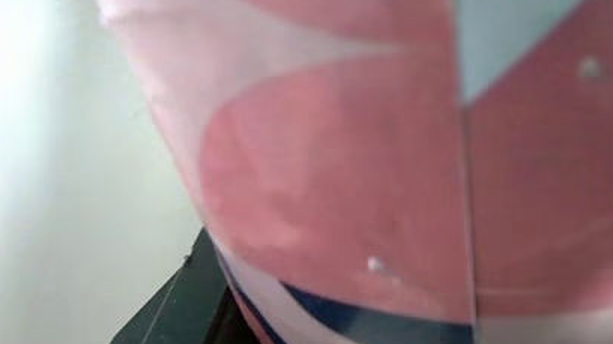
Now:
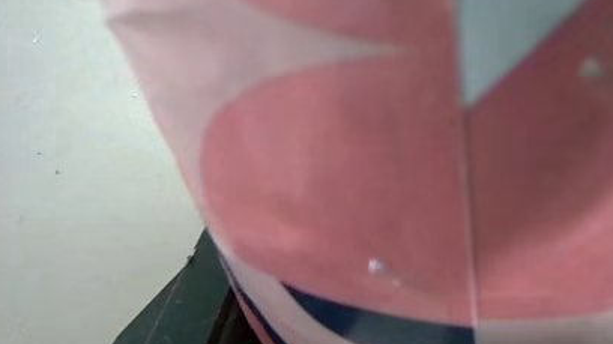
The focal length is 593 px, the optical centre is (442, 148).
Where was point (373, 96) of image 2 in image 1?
moved
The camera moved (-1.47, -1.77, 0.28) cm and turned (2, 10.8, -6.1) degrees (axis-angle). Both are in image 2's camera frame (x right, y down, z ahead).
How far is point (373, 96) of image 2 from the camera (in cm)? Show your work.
Same point in image 1: it moved, so can't triangulate
Depth: about 4.8 cm
